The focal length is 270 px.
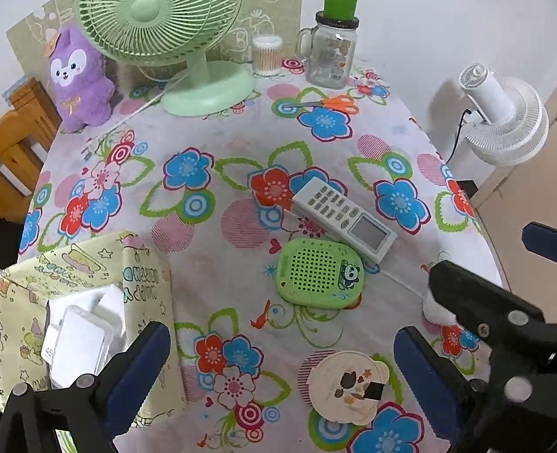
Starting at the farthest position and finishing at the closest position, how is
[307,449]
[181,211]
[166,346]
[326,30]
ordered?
[326,30] > [181,211] > [307,449] > [166,346]

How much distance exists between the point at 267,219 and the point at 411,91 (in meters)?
0.64

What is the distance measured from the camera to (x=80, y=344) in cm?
17.5

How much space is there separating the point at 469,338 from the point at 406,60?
646 mm

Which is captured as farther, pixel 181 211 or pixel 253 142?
pixel 253 142

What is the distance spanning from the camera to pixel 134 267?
0.615 ft

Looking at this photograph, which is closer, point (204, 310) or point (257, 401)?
point (257, 401)

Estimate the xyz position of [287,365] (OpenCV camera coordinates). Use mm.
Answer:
(8, 133, 234)

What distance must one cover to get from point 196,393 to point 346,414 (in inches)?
5.80

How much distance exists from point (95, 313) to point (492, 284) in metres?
0.31

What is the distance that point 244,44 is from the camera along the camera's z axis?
464 mm

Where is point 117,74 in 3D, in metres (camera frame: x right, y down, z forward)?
(-0.338, -0.330, 0.429)

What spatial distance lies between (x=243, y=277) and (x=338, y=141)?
23.9 centimetres

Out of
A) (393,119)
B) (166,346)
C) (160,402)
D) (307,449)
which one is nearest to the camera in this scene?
(166,346)

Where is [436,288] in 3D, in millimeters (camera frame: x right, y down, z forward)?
(65, 24, 95)

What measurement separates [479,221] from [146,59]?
154.7cm

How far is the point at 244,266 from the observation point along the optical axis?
0.932ft

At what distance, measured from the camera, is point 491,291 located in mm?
68

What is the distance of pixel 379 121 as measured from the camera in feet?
1.33

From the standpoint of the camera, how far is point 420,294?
0.27 m

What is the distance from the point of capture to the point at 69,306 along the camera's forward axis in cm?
18.8

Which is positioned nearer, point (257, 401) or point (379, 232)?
point (257, 401)

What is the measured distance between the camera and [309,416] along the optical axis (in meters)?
0.21
